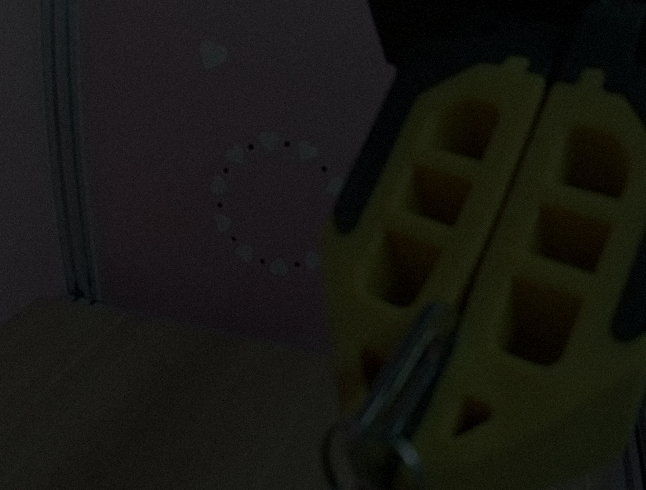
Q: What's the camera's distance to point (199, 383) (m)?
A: 0.590
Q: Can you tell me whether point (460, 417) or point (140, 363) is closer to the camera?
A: point (460, 417)
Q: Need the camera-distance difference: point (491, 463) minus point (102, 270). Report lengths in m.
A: -0.751
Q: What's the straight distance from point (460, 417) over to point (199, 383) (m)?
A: 0.542
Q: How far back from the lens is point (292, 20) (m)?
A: 0.631
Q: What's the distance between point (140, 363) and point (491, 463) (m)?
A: 0.594
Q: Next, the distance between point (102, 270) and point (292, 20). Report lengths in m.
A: 0.437
